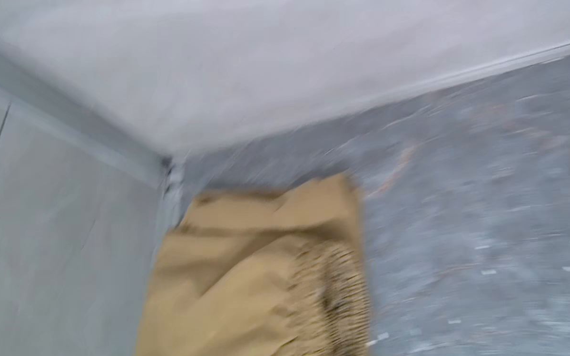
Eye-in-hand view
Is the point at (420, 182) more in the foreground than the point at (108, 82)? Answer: yes
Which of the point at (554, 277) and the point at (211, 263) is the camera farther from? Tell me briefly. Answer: The point at (211, 263).
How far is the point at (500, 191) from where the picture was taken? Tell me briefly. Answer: The point at (500, 191) sits about 30.7 centimetres away.
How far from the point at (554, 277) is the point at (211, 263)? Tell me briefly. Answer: Looks like 37.0 centimetres.
